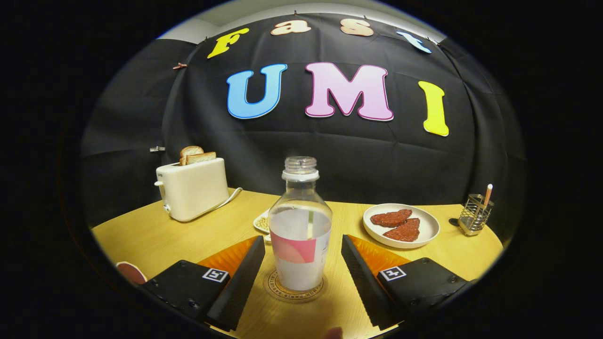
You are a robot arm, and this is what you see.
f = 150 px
the toaster @ (193, 188)-to-spot at pixel (333, 184) depth gap (inches) ... 10.0
the spot at pixel (287, 228)-to-spot at pixel (373, 201) depth gap (inches) ... 17.8
the bottle @ (300, 226)-to-small dish @ (261, 221) depth gap (inches) ... 8.7
the plate @ (427, 231)-to-spot at pixel (359, 219) depth gap (inches) ... 4.6
the spot at pixel (254, 109)-to-spot at pixel (229, 168) depth gap (inches) ... 3.7
true distance the bottle @ (300, 226) to the toaster @ (193, 188) (inches) ... 14.5
